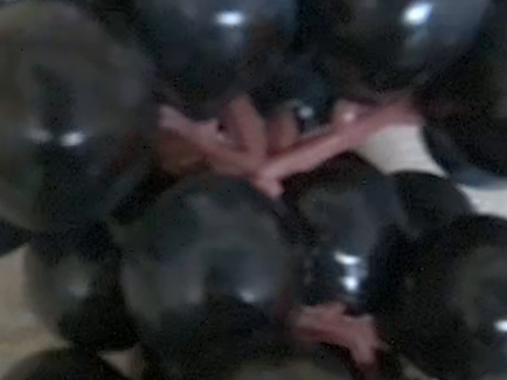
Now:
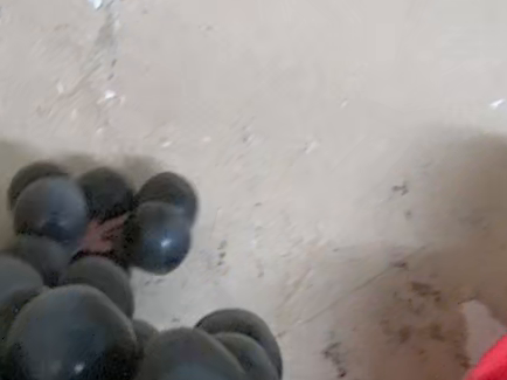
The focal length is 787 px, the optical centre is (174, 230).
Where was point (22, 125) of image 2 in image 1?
out of view
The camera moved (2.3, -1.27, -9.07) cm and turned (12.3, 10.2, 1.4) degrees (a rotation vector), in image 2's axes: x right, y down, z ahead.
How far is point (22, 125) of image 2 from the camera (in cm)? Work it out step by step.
In image 1: out of view, so can't triangulate
Estimated depth ≈ 23.4 cm
